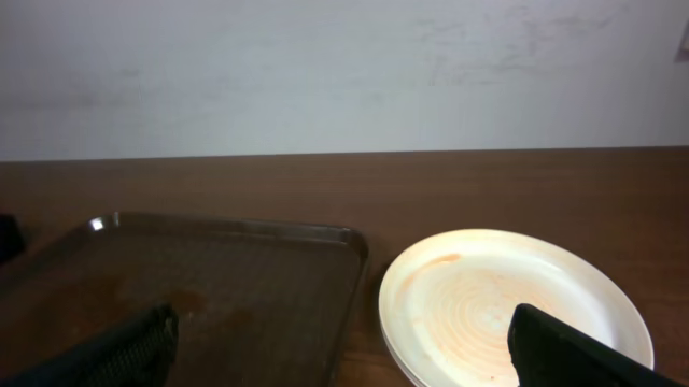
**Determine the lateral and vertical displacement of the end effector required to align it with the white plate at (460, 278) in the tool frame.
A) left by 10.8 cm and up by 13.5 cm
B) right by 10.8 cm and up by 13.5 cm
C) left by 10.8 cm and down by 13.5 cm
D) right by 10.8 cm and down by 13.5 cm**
D)

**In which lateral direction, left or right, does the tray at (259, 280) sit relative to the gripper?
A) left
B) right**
A)

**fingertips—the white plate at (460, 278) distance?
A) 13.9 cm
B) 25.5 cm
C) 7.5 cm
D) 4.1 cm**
B)

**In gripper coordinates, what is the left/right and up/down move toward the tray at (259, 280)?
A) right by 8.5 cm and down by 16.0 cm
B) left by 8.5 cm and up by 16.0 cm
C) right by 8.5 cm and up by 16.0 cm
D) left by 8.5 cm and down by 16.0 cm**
D)

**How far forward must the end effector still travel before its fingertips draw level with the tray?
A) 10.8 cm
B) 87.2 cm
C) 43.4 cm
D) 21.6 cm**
D)

